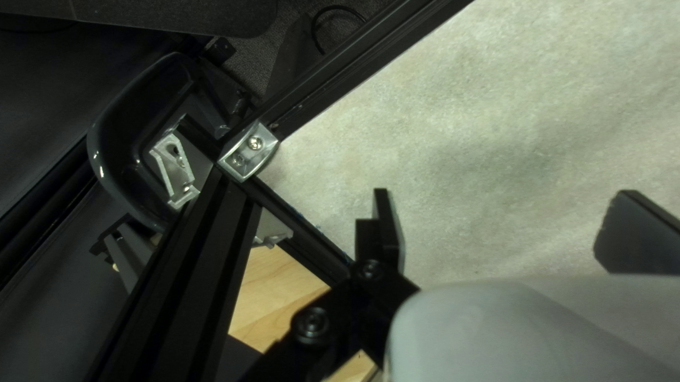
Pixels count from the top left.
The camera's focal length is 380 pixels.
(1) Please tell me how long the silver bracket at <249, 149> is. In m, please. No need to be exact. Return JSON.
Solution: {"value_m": 0.03}
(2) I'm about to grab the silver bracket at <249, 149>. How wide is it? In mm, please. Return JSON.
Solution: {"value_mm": 23}
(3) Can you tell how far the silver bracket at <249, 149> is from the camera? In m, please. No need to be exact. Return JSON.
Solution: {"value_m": 0.23}
